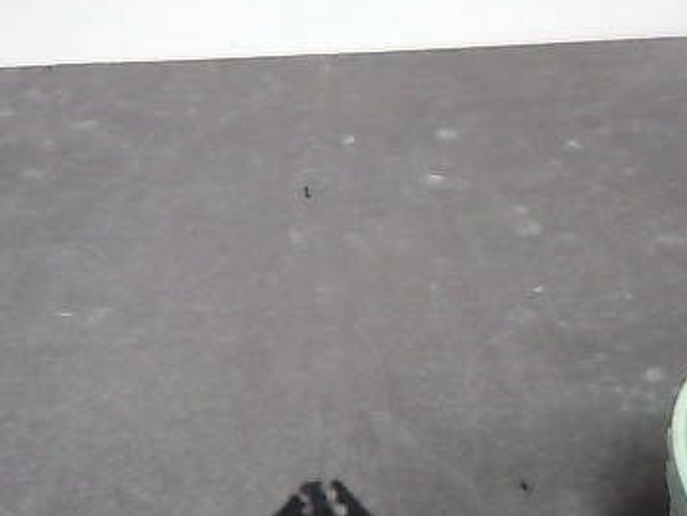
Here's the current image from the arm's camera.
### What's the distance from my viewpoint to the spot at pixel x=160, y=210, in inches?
Its depth is about 20.4 in.

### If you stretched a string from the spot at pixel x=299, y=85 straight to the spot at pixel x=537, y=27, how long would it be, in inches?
Roughly 9.1 in in a straight line.

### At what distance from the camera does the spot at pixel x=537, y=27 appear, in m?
0.801 m.

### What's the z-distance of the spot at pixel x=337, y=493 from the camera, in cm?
It's 12.9 cm away.

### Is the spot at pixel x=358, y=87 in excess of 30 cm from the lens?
Yep

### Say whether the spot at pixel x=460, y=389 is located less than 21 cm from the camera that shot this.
Nope

